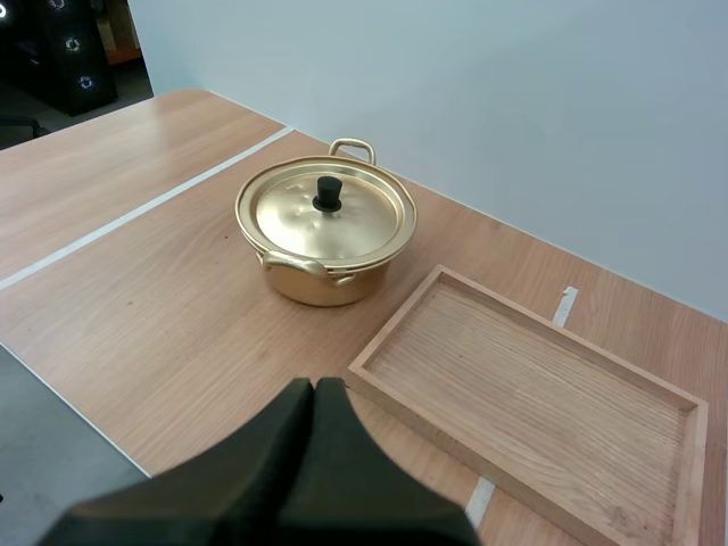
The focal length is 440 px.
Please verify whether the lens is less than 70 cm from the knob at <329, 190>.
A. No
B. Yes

B. Yes

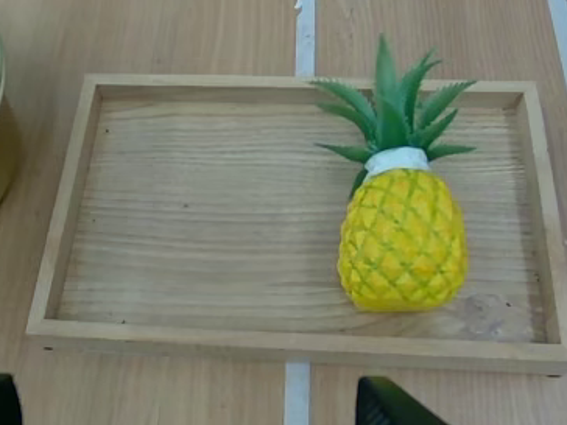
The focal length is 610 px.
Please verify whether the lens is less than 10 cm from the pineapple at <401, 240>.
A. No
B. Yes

A. No

